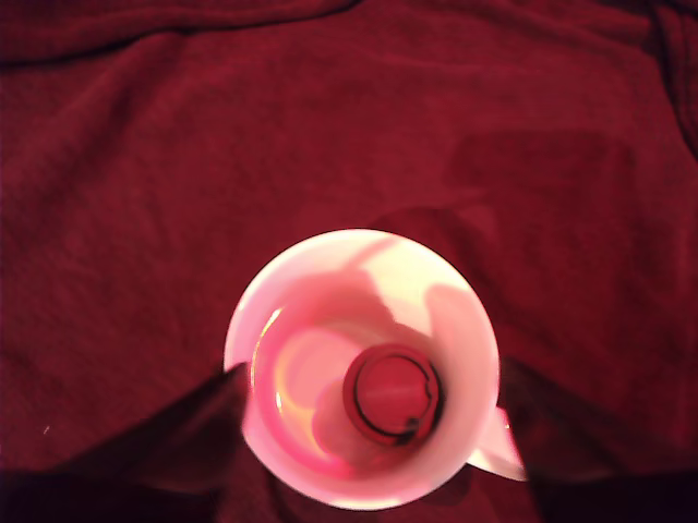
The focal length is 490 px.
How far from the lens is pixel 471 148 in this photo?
0.897 feet

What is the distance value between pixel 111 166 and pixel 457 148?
180 millimetres

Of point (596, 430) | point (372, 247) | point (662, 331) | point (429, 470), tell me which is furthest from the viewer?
point (662, 331)

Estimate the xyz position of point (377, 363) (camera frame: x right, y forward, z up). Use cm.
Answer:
(0.9, 17.9, -3.6)

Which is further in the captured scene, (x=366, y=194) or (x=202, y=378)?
(x=366, y=194)

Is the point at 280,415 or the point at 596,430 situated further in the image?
the point at 280,415

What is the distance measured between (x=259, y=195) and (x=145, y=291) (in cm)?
7.1

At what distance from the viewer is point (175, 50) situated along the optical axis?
0.273 m

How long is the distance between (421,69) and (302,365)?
0.609 feet

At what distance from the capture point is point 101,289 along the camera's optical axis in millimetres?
223

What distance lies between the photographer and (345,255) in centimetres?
16.6

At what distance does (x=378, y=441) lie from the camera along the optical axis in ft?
0.558

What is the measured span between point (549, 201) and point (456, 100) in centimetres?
7.8

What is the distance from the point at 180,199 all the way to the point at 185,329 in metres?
0.066

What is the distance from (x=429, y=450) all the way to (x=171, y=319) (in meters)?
0.127

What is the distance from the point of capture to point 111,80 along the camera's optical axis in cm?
25.7

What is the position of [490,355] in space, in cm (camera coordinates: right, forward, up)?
(4.2, 15.1, -2.8)

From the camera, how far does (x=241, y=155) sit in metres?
0.256

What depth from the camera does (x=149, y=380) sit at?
211 millimetres

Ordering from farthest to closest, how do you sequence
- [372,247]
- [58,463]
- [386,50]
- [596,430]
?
[386,50]
[58,463]
[372,247]
[596,430]

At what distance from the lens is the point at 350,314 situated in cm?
20.8

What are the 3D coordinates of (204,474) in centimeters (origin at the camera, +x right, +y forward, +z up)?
(-3.0, 10.1, -4.3)

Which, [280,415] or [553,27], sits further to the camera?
[553,27]
